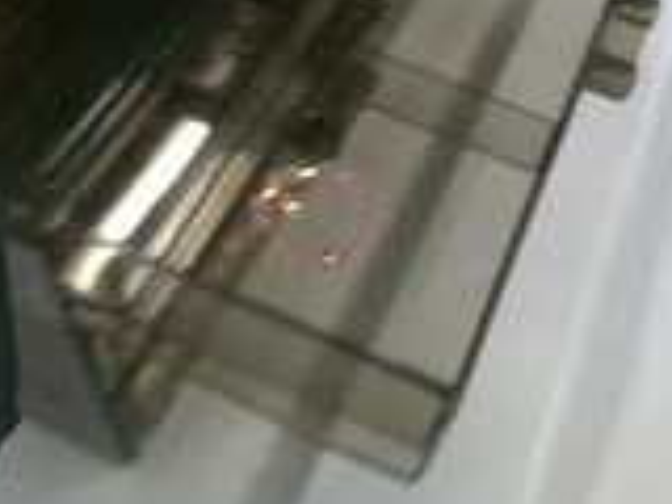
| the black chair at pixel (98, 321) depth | not in view |
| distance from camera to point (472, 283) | 27.1 centimeters |
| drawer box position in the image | (178, 44) |
